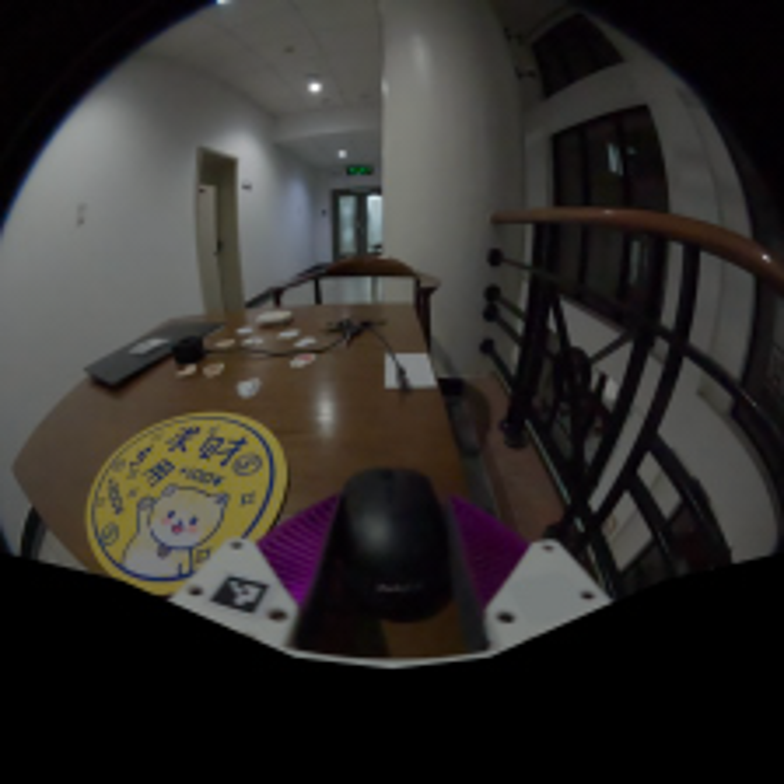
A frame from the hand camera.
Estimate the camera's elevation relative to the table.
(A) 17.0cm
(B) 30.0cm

A

